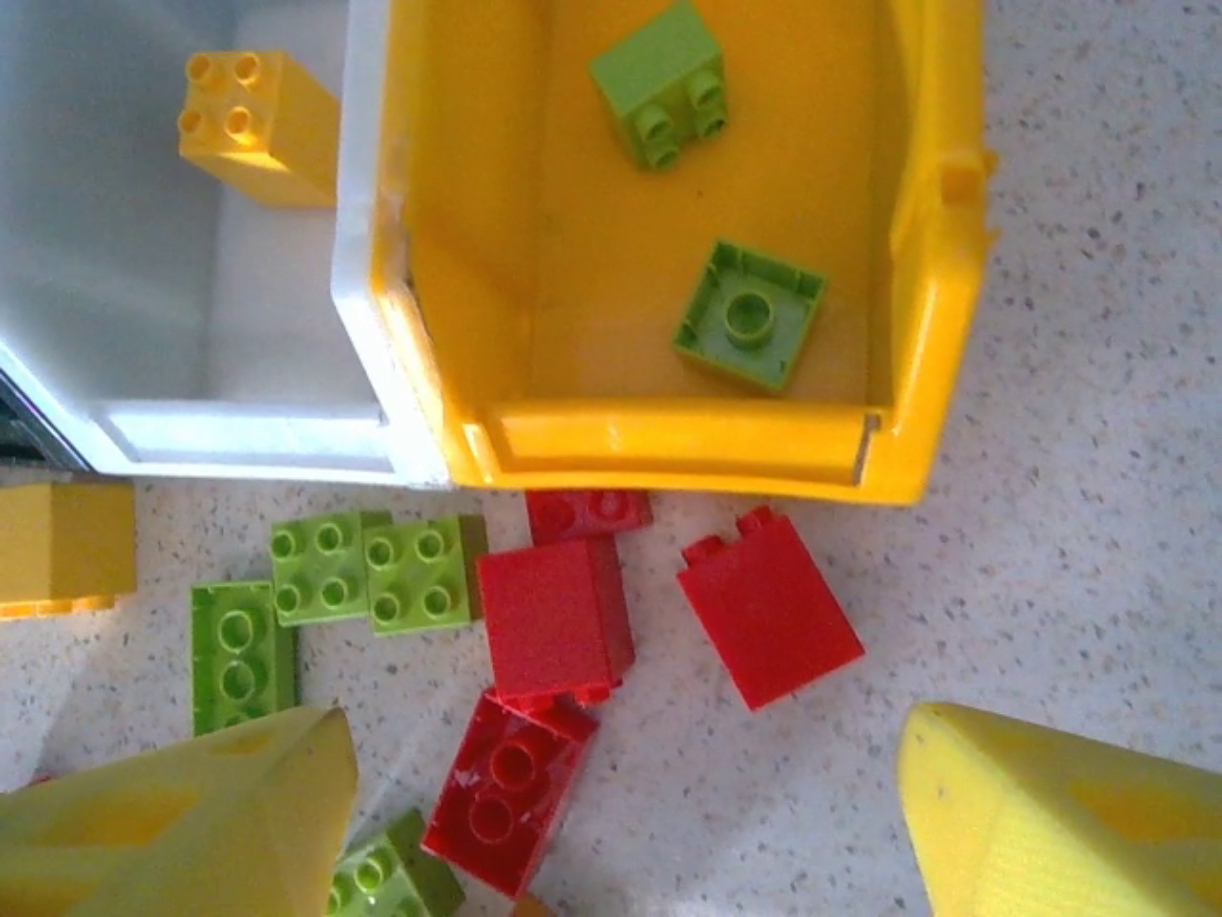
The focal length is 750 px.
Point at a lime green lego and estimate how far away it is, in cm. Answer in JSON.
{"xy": [659, 81], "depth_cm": 19.3}
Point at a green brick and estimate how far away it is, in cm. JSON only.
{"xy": [745, 329], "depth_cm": 19.9}
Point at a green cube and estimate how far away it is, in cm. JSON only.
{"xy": [316, 553], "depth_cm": 22.3}
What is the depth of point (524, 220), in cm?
21.8
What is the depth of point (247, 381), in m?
0.253
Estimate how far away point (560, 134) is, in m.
0.231
